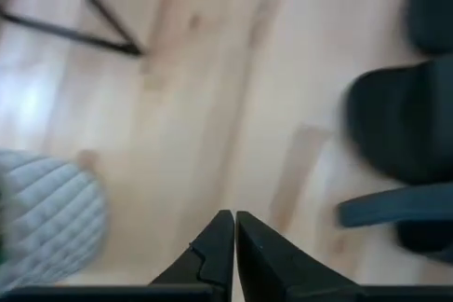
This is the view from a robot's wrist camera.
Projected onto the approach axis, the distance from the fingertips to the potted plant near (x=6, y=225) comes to 0.091 m.
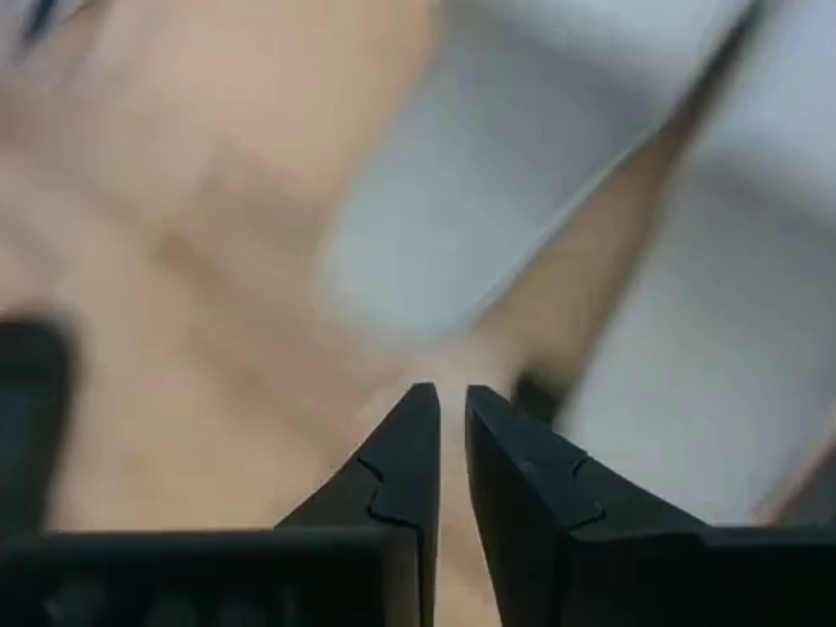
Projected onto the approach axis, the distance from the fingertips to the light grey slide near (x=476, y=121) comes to 0.294 m.
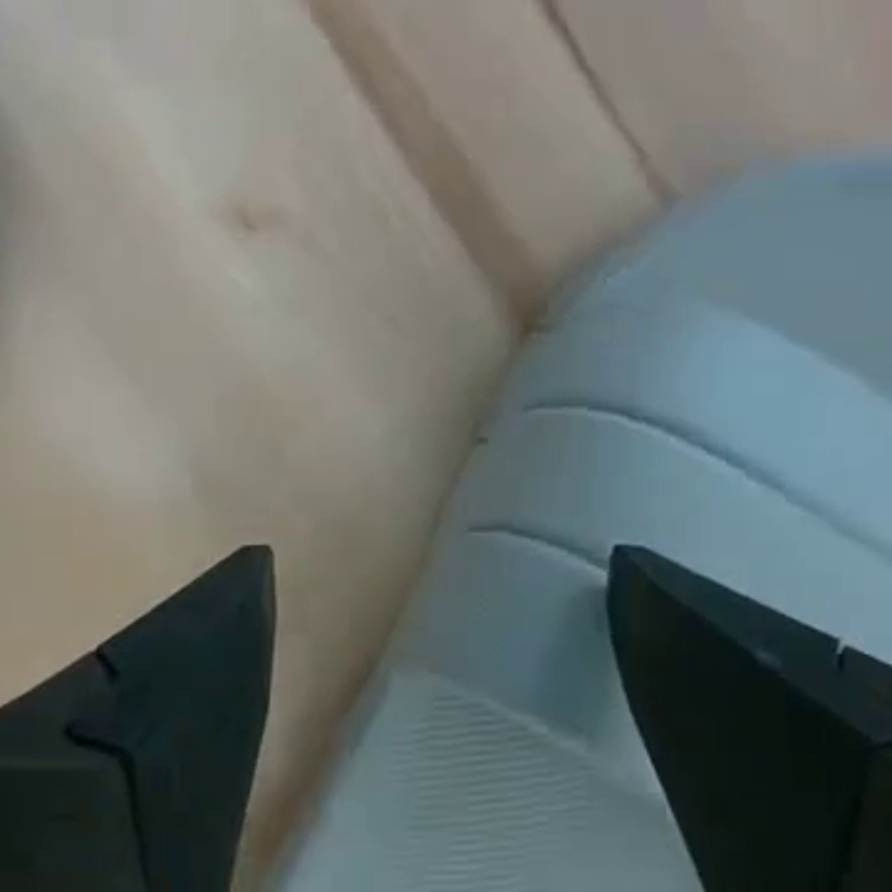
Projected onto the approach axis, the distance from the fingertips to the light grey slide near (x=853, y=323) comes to 0.068 m.
